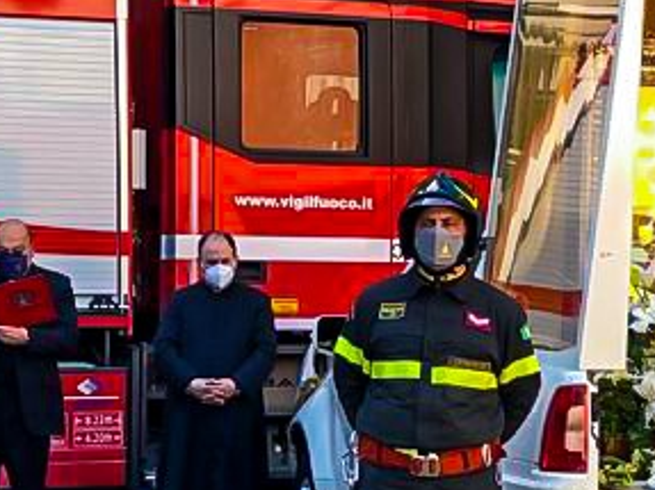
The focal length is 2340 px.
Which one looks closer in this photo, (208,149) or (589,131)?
(589,131)

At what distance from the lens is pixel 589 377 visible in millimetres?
7671

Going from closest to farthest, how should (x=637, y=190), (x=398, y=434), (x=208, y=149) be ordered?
(x=398, y=434), (x=637, y=190), (x=208, y=149)

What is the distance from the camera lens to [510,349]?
742 centimetres

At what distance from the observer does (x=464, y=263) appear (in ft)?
24.5

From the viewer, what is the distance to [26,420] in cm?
1103

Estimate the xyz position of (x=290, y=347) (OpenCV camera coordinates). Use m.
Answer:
(-0.20, 0.55, 12.51)

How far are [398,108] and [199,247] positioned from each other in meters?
1.49

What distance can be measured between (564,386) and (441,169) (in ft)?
17.3

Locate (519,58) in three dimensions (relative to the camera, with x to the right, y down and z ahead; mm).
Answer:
(737, -720, 9114)

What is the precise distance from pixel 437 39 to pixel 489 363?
19.2 feet

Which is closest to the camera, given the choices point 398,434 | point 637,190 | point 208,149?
point 398,434

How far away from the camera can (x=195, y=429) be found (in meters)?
11.5

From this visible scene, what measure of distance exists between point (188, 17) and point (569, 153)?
4.50 metres

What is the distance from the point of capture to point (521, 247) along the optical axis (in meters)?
8.85

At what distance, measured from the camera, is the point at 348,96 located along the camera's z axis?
12.8m

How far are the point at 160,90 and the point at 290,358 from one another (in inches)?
62.8

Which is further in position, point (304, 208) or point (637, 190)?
point (304, 208)

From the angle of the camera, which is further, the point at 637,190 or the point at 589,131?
the point at 637,190

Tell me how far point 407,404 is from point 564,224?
1187mm

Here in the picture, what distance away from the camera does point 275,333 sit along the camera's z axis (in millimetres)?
11781

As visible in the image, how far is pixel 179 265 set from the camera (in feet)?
40.5

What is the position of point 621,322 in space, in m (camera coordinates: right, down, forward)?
(0.96, 0.25, 7.68)
